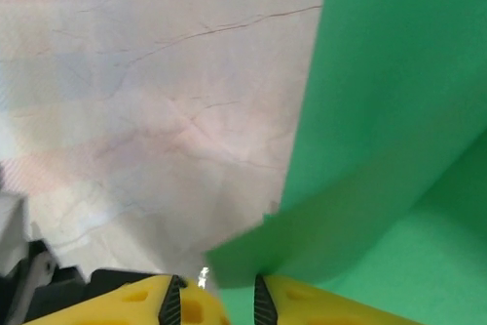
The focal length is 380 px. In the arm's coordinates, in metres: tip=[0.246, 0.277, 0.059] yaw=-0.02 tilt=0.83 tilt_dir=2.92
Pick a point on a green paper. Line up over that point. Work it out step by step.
Green paper: at (420, 60)
Going straight down, the gripper lands at: (225, 288)
Gap right in the picture ≈ 0.020 m
Gap up in the picture ≈ 0.053 m
Picture right, in the arm's axes = (cos(yaw), sin(yaw)) = (cos(-0.02), sin(-0.02)) = (1.000, -0.020)
Picture up, in the arm's axes = (-sin(yaw), cos(yaw)) = (0.020, 1.000)
Move = gap right * picture right + gap up * picture up = 0.020 * (1.000, -0.020) + 0.053 * (0.020, 1.000) = (0.021, 0.053) m
Target = tip + move = (0.246, 0.277) + (0.021, 0.053) = (0.267, 0.330) m
Length of the move = sqrt(0.021^2 + 0.053^2) = 0.057 m
Lined up already (within 0.02 m)? 0.057 >= 0.02, so no
